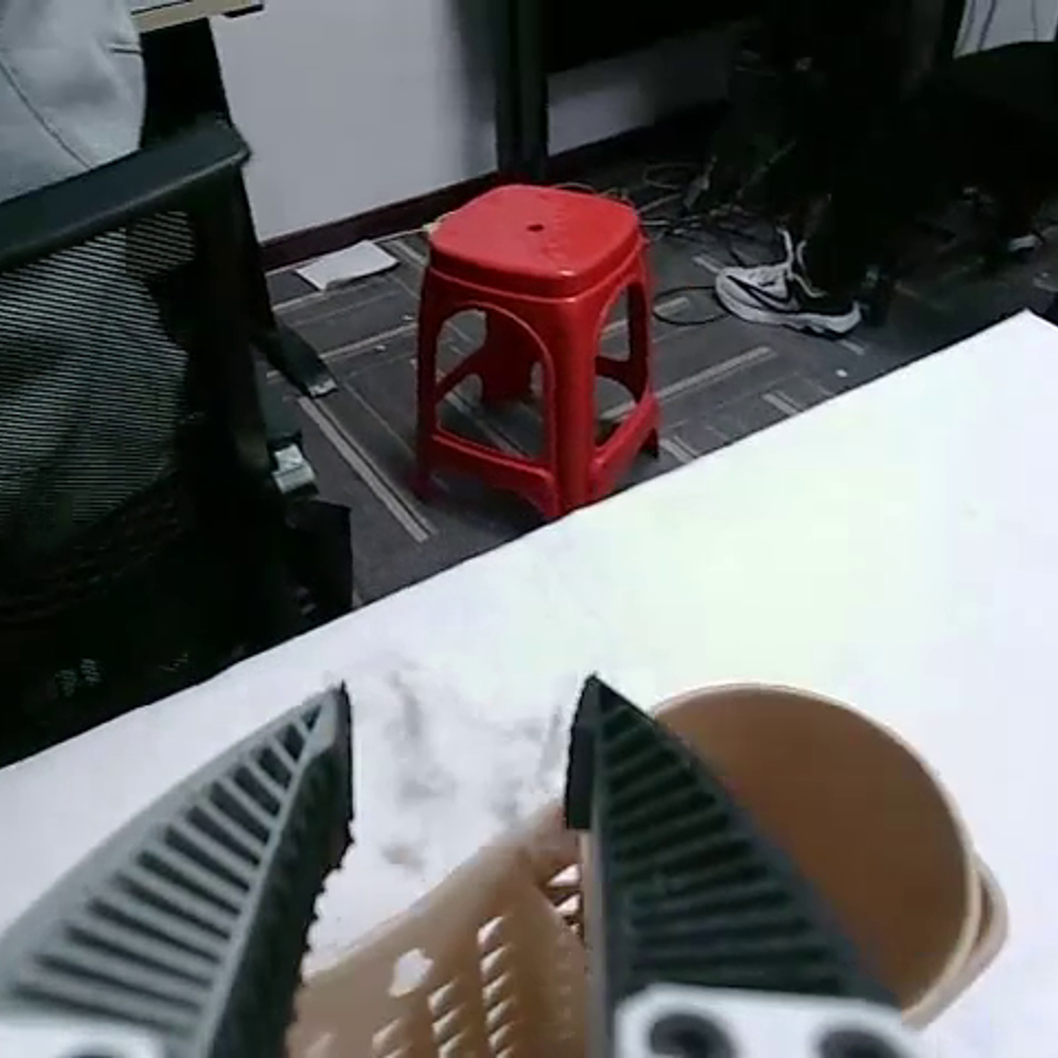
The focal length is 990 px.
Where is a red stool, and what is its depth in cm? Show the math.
Position in the image: (536, 333)
Opposite edges: (533, 505), (546, 186)
Size in pixels = √((546 − 533)² + (505 − 186)²) = 319 px
Physical size ≈ 46.6 cm
Depth = focal length × physical size / size in pixels = 990 × 46.6 / 319 = 144.6 cm
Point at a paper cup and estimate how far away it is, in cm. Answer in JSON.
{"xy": [827, 838], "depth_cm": 21.8}
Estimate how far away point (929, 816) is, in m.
0.194
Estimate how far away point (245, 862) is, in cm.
9.8
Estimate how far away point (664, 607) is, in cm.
46.8
